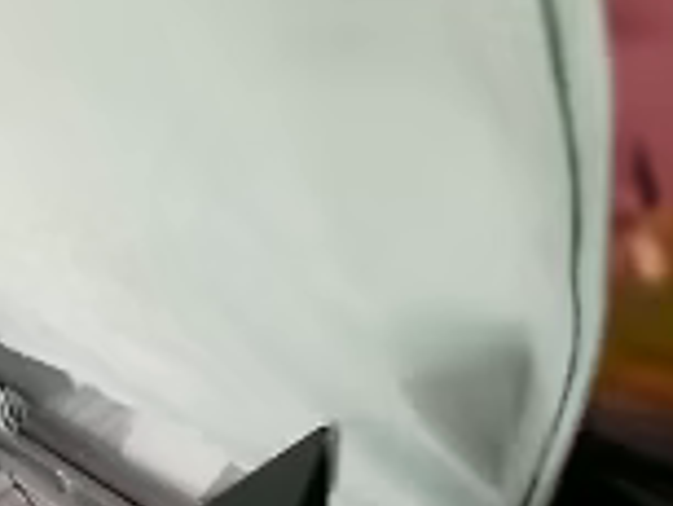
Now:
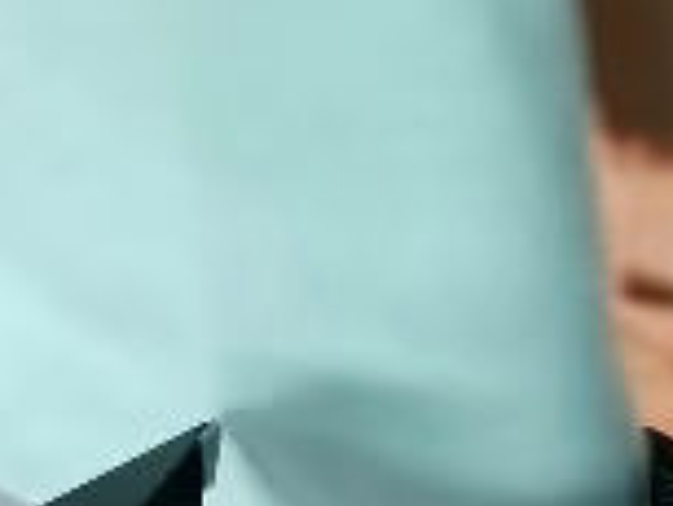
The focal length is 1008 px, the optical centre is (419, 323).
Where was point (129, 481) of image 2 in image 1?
on the gripper
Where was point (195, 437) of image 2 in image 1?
on the gripper
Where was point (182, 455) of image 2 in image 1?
on the gripper
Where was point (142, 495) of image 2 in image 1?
on the gripper
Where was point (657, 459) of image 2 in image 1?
on the gripper
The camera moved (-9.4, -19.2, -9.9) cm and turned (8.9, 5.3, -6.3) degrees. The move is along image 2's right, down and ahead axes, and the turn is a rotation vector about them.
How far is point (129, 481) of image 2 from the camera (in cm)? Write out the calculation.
Match in image 1: it moves with the camera, so can't triangulate
Depth ~ 16.4 cm
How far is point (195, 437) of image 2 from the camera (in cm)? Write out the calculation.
Match in image 1: it moves with the camera, so can't triangulate
Depth ~ 18.5 cm
